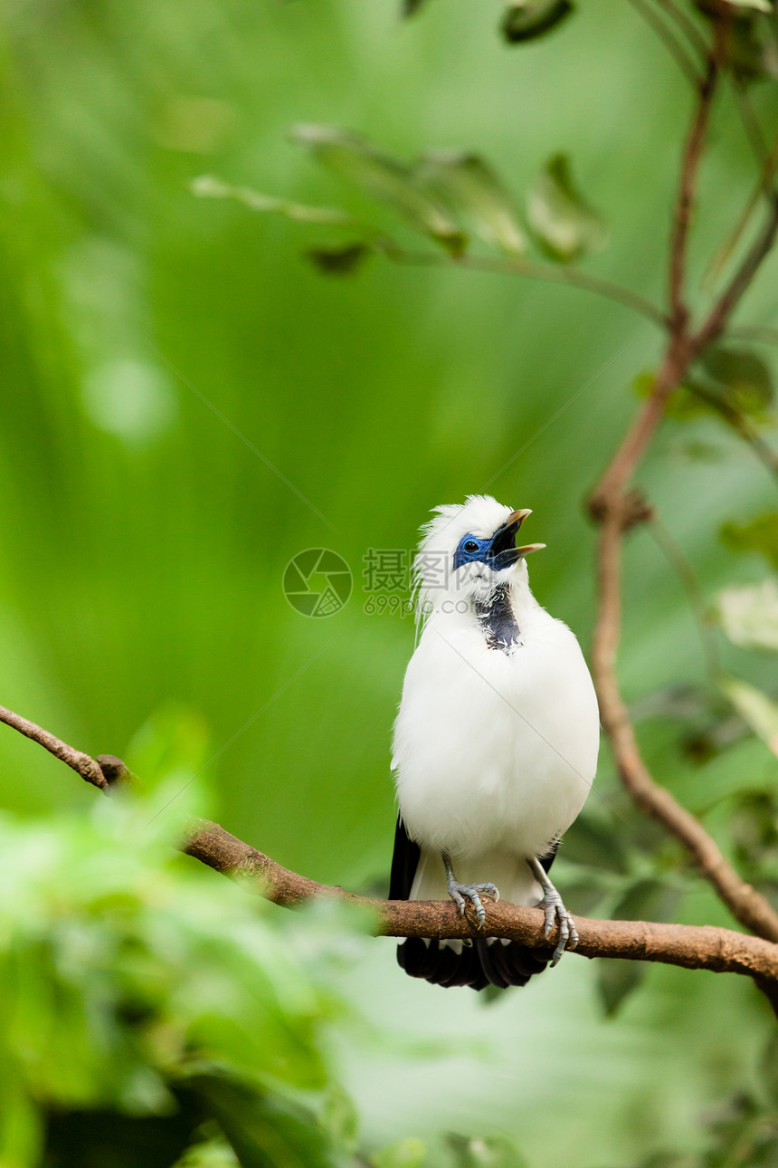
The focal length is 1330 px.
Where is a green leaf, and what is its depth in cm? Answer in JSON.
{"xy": [382, 180], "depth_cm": 57.9}
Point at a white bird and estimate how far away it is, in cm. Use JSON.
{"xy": [488, 744], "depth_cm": 50.4}
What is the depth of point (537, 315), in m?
0.84
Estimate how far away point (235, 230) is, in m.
0.81
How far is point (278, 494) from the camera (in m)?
0.75
